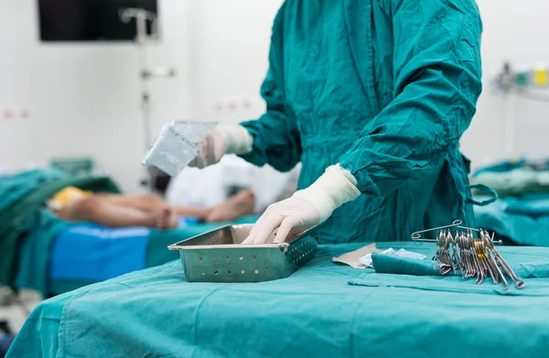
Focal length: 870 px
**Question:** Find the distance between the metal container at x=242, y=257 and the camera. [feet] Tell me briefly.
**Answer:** Depth: 4.9 ft.

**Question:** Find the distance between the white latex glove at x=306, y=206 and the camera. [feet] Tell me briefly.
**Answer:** Depth: 5.2 ft.

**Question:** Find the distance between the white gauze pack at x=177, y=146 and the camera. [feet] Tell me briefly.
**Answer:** Depth: 5.9 ft.

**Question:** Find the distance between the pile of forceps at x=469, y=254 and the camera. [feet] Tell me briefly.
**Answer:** Depth: 4.9 ft.

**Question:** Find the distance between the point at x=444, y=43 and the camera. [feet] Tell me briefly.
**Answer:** Depth: 5.3 ft.

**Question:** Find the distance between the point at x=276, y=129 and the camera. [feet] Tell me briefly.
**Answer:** Depth: 6.9 ft.

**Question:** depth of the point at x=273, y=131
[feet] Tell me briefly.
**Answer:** 6.9 ft, roughly.

